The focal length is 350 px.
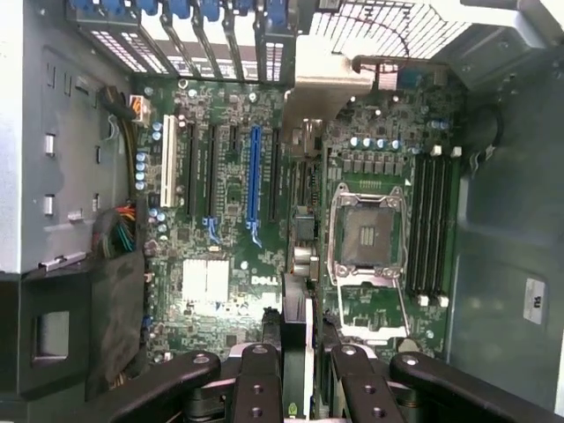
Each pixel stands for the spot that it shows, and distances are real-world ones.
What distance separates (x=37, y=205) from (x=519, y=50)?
31.9 cm

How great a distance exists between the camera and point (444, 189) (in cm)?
34.7

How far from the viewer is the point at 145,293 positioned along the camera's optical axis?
344 mm

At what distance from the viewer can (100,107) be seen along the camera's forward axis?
0.278m

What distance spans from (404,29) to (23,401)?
0.343 metres

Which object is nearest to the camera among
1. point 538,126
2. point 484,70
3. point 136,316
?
point 538,126

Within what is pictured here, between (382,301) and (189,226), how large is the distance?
0.684ft

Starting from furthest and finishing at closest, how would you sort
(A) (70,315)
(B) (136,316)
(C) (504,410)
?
(B) (136,316), (A) (70,315), (C) (504,410)

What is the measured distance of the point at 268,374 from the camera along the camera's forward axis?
0.091 meters

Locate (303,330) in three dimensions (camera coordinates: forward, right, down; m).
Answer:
(0.128, 0.008, 0.042)

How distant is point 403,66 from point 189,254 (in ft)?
0.886

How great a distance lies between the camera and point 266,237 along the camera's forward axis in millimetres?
345

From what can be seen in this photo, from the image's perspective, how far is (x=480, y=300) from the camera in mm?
306

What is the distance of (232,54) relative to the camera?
270 mm

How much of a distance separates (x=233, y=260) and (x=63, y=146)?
0.580 feet

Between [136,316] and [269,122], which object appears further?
[269,122]

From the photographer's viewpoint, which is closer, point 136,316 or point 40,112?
point 40,112

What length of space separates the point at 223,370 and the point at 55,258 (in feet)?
0.602

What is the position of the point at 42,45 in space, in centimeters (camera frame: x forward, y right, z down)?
(20.6, -14.3, -10.2)

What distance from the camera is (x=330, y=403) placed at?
0.329ft

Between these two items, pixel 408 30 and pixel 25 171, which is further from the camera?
pixel 408 30

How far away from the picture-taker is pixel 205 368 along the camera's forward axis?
3.69 inches

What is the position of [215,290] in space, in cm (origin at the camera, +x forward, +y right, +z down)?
(33.9, -6.4, 7.3)
